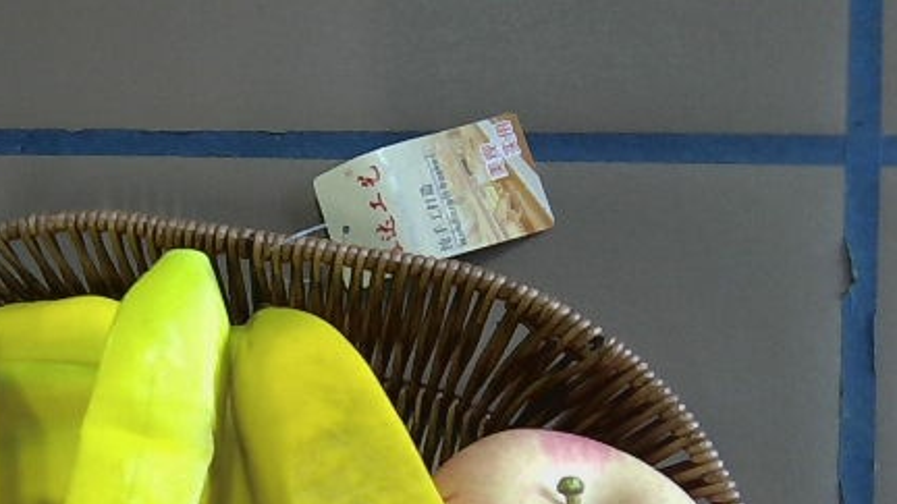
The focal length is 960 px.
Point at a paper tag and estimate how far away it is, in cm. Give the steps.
Pixel: (447, 193)
Endpoints: (329, 226), (535, 168)
Apparent size = √((535 - 329)² + (226 - 168)²) = 214 px
Actual size ≈ 7.1 cm
Depth = focal length · actual size / apparent size = 960 · 7.1 / 214 = 31.9 cm
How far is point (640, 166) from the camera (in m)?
0.32
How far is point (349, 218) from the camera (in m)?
0.32
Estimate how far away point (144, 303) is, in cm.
24.4
